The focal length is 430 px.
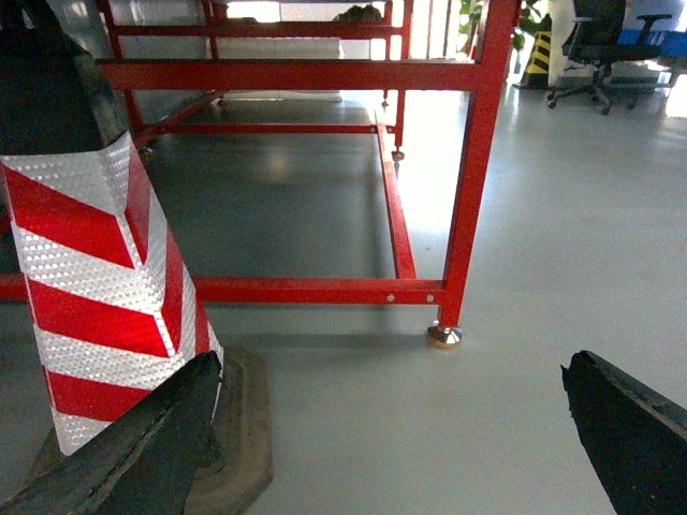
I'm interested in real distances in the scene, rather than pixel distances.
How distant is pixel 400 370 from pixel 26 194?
2.269 feet

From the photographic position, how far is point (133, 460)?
0.066 meters

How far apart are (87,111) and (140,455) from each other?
452 mm

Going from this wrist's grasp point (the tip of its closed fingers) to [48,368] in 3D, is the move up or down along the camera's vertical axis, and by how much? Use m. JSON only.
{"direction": "down", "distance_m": 0.106}

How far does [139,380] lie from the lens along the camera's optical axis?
54.2 cm

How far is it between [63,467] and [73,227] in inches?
18.49

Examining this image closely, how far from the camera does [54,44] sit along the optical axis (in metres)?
0.375

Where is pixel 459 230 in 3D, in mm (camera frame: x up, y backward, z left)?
(69, -801, -201)

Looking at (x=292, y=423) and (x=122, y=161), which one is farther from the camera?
(x=292, y=423)

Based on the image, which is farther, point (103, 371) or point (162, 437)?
point (103, 371)

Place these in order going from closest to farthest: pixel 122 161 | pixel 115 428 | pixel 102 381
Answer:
1. pixel 115 428
2. pixel 122 161
3. pixel 102 381

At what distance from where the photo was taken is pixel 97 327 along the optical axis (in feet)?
1.667

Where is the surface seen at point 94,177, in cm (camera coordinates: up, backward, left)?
(9.1, -43.3, 26.0)

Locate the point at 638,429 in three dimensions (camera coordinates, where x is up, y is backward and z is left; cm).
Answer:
(-3.0, -7.9, -5.3)

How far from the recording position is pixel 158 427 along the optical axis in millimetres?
73

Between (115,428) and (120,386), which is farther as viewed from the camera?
(120,386)

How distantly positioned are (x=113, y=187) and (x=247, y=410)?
18.29 inches

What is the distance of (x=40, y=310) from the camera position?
505mm

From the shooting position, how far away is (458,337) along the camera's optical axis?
96.0cm

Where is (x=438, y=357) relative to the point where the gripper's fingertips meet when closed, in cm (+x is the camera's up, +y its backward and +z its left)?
(-17.2, -82.0, -17.7)

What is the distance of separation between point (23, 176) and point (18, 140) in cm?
3.6

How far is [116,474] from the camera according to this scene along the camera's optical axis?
6.4 centimetres

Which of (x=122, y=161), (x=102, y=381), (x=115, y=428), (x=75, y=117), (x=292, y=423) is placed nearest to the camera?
(x=115, y=428)

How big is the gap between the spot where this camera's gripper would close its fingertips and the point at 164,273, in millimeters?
512

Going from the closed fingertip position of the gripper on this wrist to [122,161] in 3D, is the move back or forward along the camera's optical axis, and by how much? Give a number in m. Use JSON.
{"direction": "forward", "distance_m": 0.371}

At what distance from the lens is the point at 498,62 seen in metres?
0.633

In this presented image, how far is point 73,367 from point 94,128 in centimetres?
30.5
